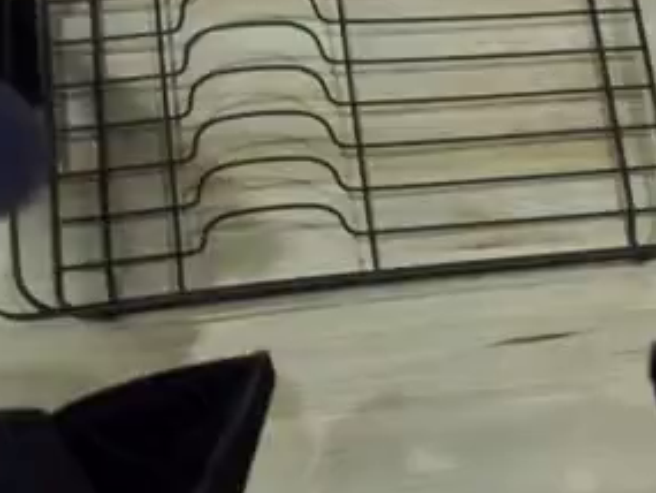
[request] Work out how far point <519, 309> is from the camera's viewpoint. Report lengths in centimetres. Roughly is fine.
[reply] 50 centimetres.
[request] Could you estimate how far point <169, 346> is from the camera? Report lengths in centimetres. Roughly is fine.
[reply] 49 centimetres.
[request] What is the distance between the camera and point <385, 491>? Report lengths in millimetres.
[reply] 471 millimetres.
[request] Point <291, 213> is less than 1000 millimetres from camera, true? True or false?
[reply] True.
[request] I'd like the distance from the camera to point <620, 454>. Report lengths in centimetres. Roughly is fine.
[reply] 48 centimetres.
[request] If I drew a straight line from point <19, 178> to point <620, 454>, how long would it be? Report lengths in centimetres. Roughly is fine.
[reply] 35 centimetres.
